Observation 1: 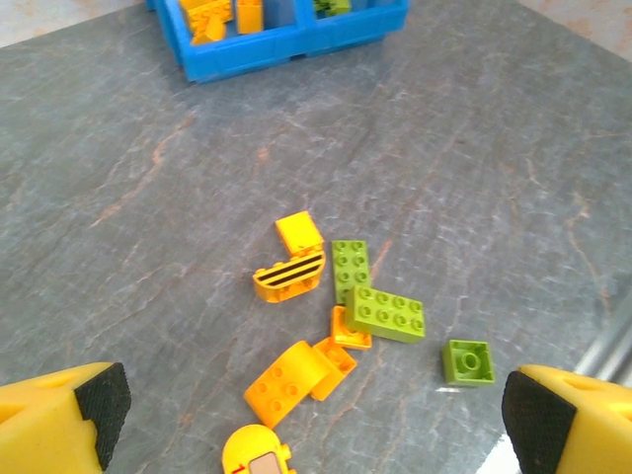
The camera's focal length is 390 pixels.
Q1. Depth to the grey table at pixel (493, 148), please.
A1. 18.3 inches

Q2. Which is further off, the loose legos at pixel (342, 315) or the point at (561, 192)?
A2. the point at (561, 192)

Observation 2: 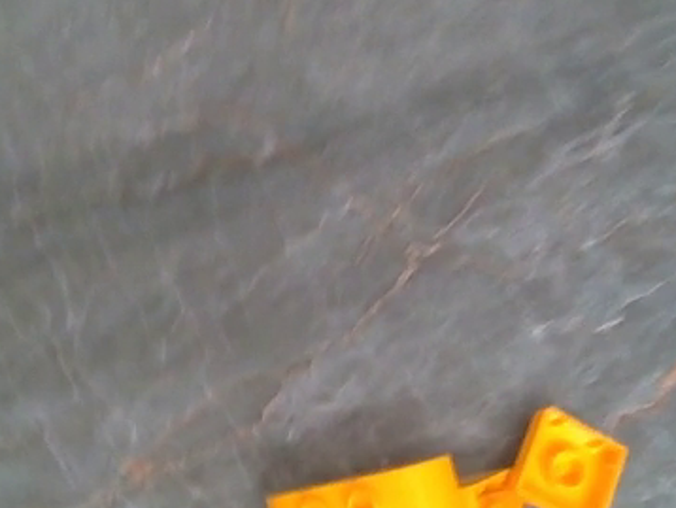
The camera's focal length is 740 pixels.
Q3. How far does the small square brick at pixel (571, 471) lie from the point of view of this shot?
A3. 9.7 inches

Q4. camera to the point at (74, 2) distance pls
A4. 11.3 inches

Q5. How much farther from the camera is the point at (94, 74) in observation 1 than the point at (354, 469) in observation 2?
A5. 8.7 inches

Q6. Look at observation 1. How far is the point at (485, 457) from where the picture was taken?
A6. 11.5 inches

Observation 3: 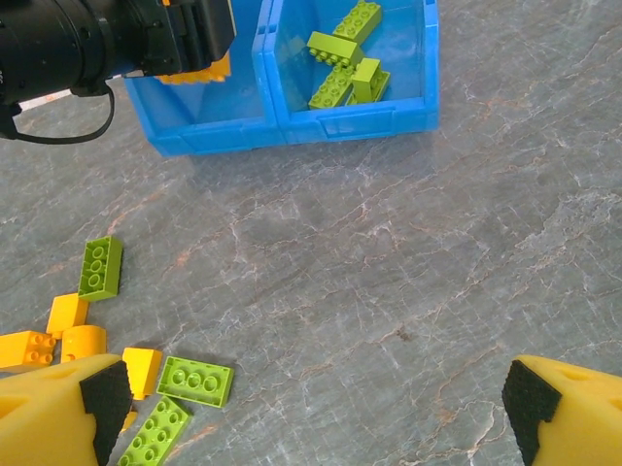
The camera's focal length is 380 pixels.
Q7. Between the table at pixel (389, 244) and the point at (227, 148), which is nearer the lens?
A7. the table at pixel (389, 244)

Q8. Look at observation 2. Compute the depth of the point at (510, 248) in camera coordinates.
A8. 11.0 inches

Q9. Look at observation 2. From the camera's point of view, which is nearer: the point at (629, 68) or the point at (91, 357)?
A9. the point at (91, 357)

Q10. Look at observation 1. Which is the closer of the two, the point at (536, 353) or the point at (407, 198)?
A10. the point at (536, 353)

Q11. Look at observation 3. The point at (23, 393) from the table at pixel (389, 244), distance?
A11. 12.1 inches

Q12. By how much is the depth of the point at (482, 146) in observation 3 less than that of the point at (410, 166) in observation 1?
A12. 2.6 inches

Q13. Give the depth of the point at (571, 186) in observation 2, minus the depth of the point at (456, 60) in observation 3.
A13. -5.6 inches

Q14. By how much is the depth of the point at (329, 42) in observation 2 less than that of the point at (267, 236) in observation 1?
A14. 3.3 inches

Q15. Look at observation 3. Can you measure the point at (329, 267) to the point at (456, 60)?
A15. 11.1 inches

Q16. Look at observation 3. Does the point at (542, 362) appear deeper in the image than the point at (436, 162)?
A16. no

